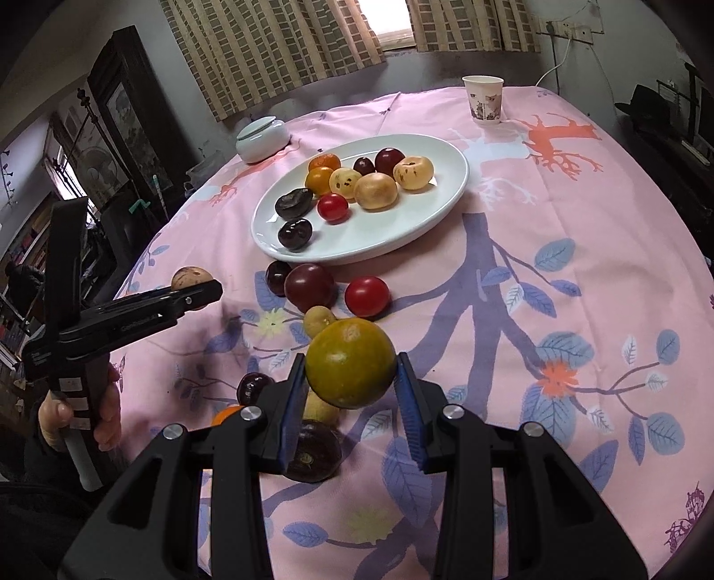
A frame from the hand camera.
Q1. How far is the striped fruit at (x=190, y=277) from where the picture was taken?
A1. 201 mm

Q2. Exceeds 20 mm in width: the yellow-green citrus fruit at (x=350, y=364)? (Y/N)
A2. Y

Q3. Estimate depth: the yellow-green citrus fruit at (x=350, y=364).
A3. 103 mm

